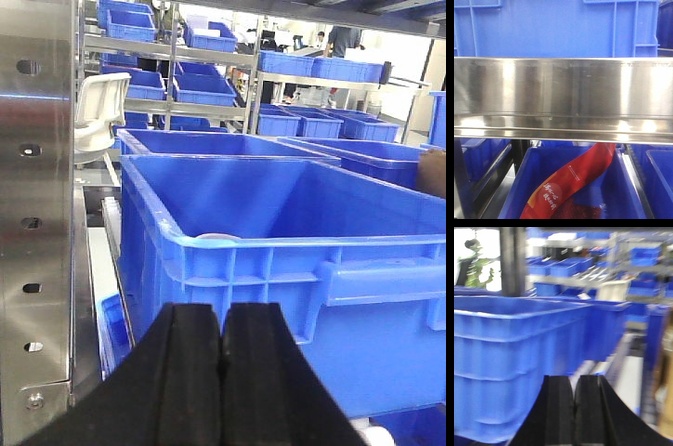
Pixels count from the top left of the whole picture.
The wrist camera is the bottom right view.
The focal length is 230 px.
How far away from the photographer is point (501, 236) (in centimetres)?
90.7

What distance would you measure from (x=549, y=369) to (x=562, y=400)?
0.304 m

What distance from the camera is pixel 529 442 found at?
7.4cm

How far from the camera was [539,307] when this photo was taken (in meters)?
0.700

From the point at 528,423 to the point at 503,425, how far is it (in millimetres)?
243

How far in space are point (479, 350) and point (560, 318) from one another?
163mm

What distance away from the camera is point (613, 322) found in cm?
65.4

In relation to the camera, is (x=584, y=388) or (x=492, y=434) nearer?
(x=584, y=388)

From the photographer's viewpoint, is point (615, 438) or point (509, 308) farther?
point (509, 308)

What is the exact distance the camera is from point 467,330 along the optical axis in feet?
0.900

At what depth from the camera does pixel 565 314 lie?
1.390ft

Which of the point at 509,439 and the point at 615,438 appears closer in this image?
the point at 615,438

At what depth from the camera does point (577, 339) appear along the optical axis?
0.554 m

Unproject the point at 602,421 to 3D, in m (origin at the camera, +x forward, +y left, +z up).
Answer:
(0.086, -0.014, -0.031)

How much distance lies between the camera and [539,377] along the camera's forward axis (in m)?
0.360

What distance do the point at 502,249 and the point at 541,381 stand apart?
2.372 feet

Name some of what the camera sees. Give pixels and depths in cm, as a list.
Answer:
- blue bin [495,360]: 27.9 cm

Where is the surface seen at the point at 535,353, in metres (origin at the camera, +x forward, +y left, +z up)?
(0.334, 0.040, -0.025)
